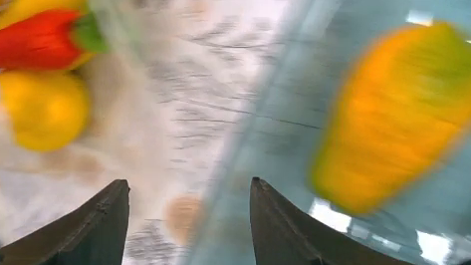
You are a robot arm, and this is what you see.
Quick one: in the image, is the red pepper down or up from the yellow fake fruit seen at (x=47, y=104)?

up

Can you tell me which way the gripper should slide sideways to line up with the red pepper?

left

Would the gripper's fingertips be past the yellow fake fruit seen at (x=47, y=104) after a 28 centimeters push forward? (yes/no)

yes

Is the yellow fake fruit seen at (x=47, y=104) situated to the left of the gripper? (yes/no)

yes

